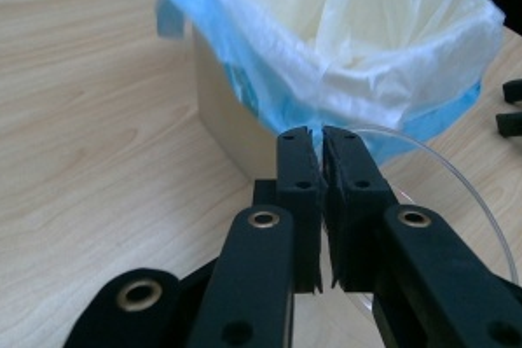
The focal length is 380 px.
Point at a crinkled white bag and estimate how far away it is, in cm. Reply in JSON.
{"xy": [344, 7], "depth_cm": 32.1}
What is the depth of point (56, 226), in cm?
25.3
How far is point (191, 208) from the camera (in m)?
0.278
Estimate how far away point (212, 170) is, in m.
0.302
